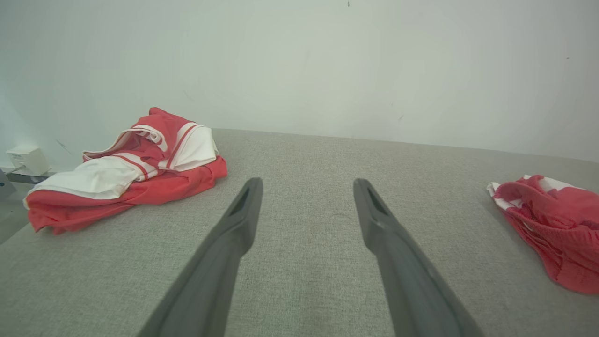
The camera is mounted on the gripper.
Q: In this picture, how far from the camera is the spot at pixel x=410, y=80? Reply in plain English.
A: 0.566 m.
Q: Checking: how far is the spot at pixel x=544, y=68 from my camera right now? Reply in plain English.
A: Roughly 0.531 m from the viewpoint.
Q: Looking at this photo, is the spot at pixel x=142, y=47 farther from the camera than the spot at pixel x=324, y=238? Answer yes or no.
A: Yes.
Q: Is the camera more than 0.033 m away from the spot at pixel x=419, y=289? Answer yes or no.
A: Yes.
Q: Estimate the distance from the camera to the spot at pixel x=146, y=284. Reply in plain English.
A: That's 0.189 m.
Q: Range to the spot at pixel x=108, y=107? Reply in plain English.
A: The spot at pixel x=108, y=107 sits about 0.633 m away.
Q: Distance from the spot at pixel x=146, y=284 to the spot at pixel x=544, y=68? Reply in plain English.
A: Roughly 0.903 m.
